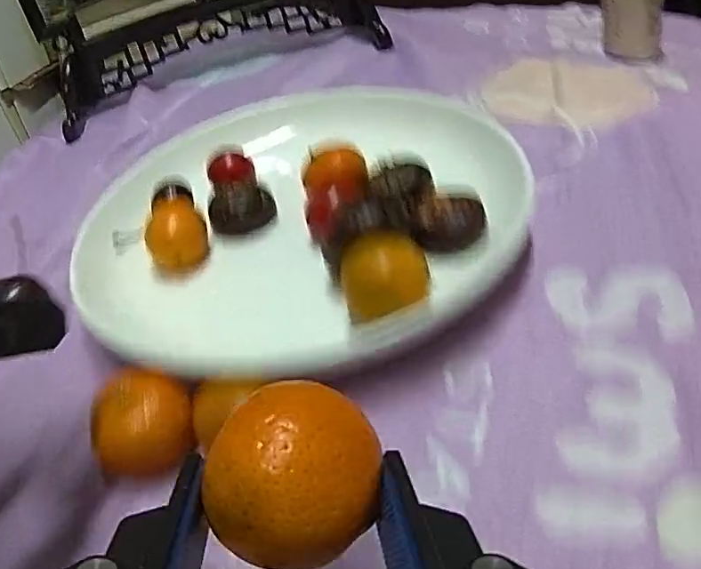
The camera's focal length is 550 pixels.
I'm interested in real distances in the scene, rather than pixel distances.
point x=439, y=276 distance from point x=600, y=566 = 15 centimetres.
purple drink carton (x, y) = No purple drink carton visible.
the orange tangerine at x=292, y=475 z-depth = 10 centimetres.
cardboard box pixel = Not in view.
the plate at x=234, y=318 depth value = 26 centimetres.
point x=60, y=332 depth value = 16 centimetres.
